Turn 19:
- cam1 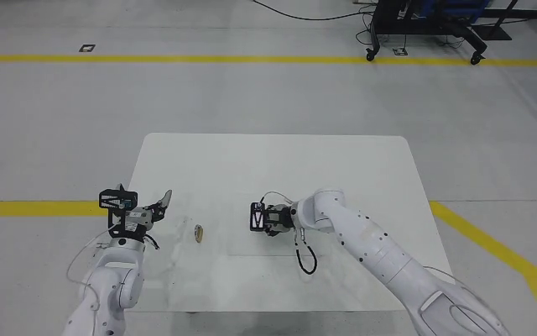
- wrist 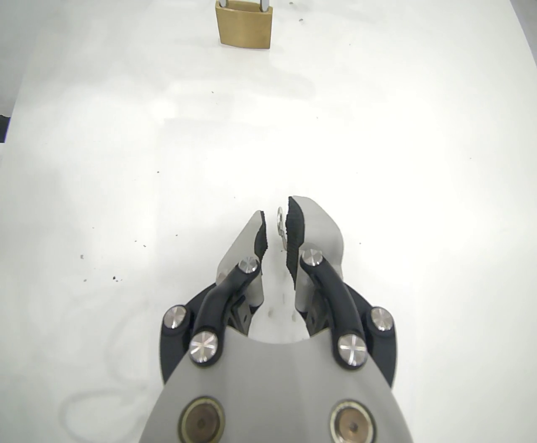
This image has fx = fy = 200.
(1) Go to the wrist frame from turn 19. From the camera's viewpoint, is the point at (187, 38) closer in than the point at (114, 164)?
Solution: no
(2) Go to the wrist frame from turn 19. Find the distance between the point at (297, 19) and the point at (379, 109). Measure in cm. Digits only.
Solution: 12.1
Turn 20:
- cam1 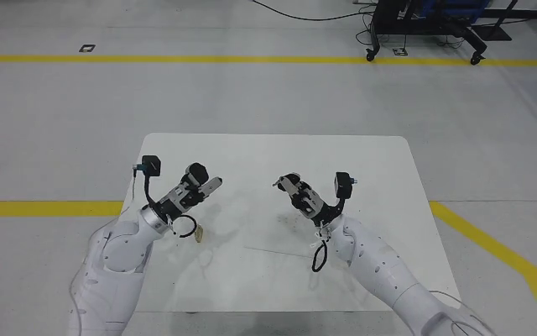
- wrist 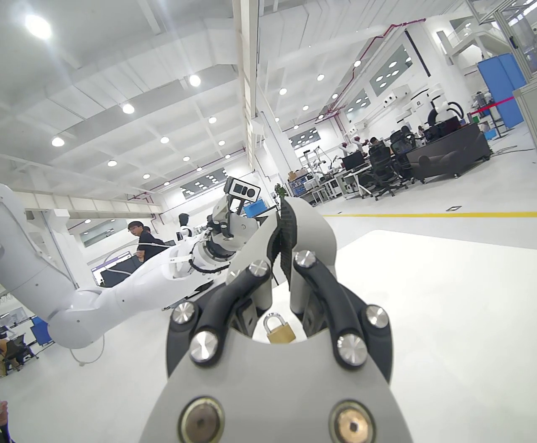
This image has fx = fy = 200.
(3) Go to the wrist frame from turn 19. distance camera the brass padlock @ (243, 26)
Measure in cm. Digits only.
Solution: 15.8
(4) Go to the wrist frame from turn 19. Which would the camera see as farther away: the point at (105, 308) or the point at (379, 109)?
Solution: point at (379, 109)
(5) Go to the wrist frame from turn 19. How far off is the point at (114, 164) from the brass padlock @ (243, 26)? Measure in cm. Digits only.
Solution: 15.3
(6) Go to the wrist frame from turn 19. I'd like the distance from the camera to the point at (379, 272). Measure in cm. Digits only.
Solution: 15.6
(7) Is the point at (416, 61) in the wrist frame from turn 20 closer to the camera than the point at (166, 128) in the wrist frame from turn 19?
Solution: no
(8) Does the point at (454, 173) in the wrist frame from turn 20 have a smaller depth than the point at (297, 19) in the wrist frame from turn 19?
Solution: no
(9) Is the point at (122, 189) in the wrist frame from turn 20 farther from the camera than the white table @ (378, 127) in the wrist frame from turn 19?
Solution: yes
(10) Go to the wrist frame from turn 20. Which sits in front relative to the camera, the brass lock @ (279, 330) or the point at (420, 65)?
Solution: brass lock @ (279, 330)
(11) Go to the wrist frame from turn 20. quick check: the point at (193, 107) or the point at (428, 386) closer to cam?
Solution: point at (428, 386)
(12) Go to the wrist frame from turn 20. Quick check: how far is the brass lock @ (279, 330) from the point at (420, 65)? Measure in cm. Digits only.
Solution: 737.7
